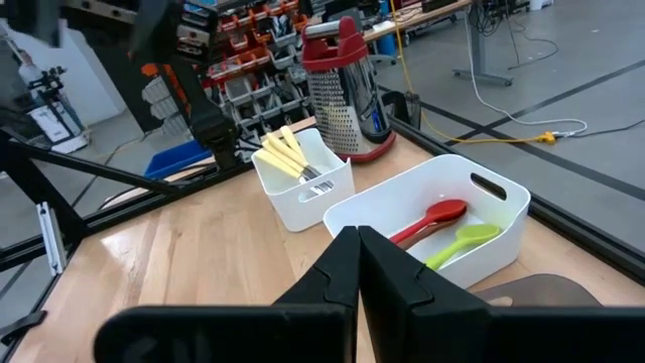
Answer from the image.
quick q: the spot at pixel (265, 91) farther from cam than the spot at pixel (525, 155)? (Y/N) Y.
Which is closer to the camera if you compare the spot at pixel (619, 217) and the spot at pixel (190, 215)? Looking at the spot at pixel (619, 217) and the spot at pixel (190, 215), what sits nearer the lens is the spot at pixel (190, 215).
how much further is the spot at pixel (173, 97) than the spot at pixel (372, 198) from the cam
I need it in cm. The camera's distance to the spot at pixel (173, 97) is greater than its distance to the spot at pixel (372, 198) by 215 cm.
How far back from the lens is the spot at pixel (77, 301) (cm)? The depth of the spot at pixel (77, 301) is 54 cm.
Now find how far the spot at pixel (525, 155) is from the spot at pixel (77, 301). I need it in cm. The estimated distance from the spot at pixel (525, 155) to the spot at pixel (77, 301) is 226 cm.
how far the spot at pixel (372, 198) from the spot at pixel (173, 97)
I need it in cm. The straight-line distance between the spot at pixel (372, 198) and the spot at pixel (173, 97) is 259 cm.
